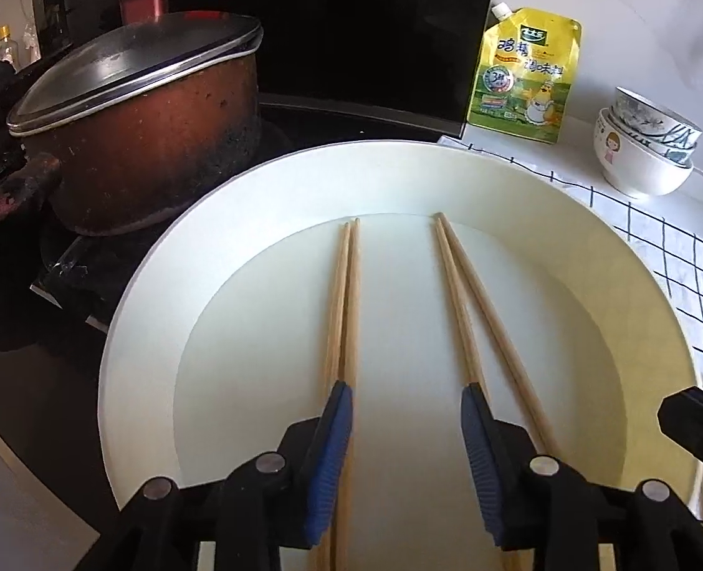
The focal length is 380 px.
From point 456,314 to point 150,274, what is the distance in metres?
0.173

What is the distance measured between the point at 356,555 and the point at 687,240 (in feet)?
1.439

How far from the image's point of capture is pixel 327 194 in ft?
0.842

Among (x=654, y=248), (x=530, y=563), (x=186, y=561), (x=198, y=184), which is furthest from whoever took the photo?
(x=654, y=248)

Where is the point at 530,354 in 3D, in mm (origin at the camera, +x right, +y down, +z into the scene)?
(105, 41, 205)

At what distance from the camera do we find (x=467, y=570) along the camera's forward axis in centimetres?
13.0

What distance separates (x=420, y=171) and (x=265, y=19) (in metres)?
0.338

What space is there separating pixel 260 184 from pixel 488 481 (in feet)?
0.668

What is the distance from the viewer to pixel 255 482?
0.239ft

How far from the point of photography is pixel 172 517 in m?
0.062

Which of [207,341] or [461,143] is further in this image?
[461,143]

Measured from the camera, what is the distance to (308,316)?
0.222 metres

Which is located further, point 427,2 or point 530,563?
point 427,2

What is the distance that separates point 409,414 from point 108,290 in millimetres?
206

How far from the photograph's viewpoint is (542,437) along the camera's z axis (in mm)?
169

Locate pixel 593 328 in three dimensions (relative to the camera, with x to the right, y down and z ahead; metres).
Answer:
(0.159, 0.028, 0.215)

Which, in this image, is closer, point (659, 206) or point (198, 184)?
point (198, 184)

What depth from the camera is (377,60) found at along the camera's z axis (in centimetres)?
39.7

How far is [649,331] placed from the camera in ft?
0.560

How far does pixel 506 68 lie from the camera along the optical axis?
0.389 metres

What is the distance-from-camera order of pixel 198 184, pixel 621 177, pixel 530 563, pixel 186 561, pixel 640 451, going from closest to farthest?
pixel 186 561 < pixel 530 563 < pixel 640 451 < pixel 198 184 < pixel 621 177

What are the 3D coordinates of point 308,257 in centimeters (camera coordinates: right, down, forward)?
(-2.9, -1.9, 25.1)

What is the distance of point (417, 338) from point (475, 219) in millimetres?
108
